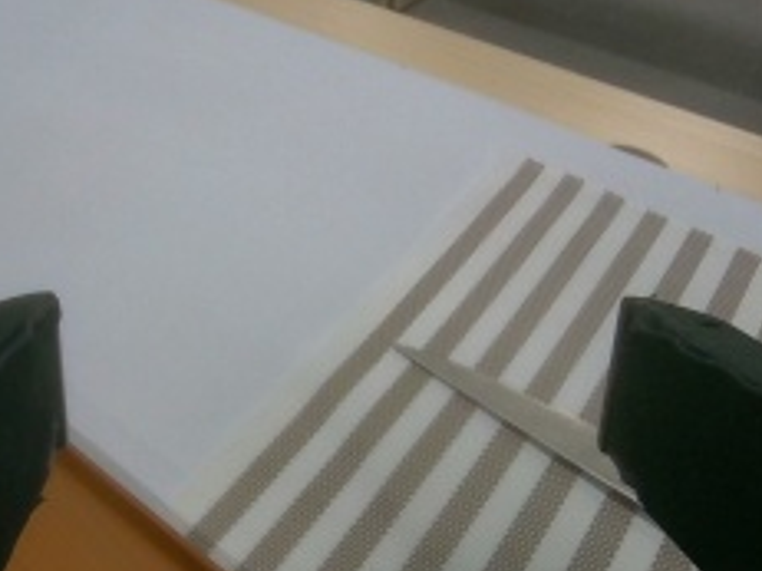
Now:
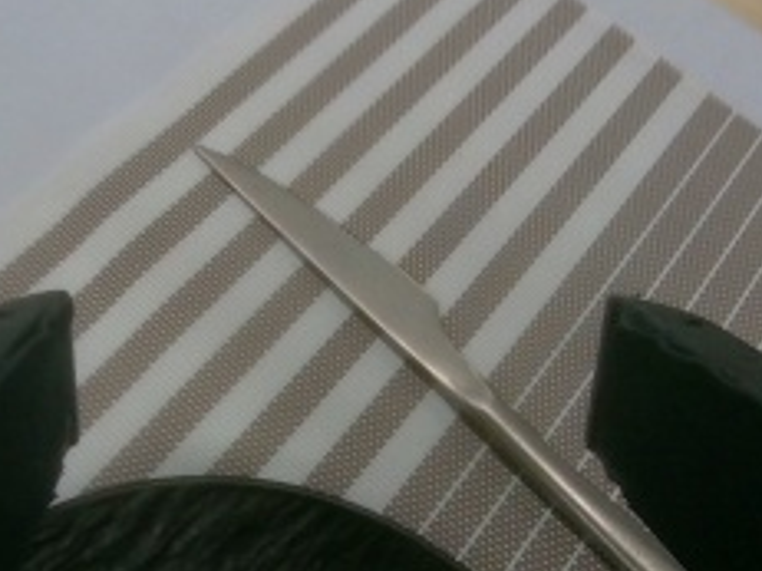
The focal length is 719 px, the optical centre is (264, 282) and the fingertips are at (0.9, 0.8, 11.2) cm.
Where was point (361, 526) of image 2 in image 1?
out of view
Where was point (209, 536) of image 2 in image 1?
out of view
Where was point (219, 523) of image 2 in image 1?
out of view
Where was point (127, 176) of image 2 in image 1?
[347, 371]
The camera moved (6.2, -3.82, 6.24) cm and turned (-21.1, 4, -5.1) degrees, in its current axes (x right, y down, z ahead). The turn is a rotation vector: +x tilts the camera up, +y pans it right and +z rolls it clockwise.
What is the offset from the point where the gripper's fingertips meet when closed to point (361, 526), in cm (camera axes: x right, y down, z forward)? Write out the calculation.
Match in image 1: out of view, so can't triangulate
Estimated depth ≈ 18.2 cm
Right of the camera = (x − centre x) × depth / focal length = (361 − 264) × 18.2 / 719 = 2.5 cm
Down from the camera = (y − centre y) × depth / focal length = (526 − 282) × 18.2 / 719 = 6.2 cm
From the fingertips = (right, down, depth) − fingertips = (2.5, 6.2, 18.2) − (0.9, 0.8, 11.2) = (1.6, 5.4, 7.0) cm
Would closing now pinch that exact spot? no
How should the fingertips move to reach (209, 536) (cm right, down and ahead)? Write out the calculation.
Match in image 1: out of view, so can't triangulate
Estimated depth ≈ 18.2 cm
Right of the camera = (x − centre x) × depth / focal length = (209 − 264) × 18.2 / 719 = -1.4 cm
Down from the camera = (y − centre y) × depth / focal length = (536 − 282) × 18.2 / 719 = 6.4 cm
From the fingertips = (right, down, depth) − fingertips = (-1.4, 6.4, 18.2) − (0.9, 0.8, 11.2) = (-2.3, 5.6, 7.0) cm
Would closing now pinch that exact spot? no
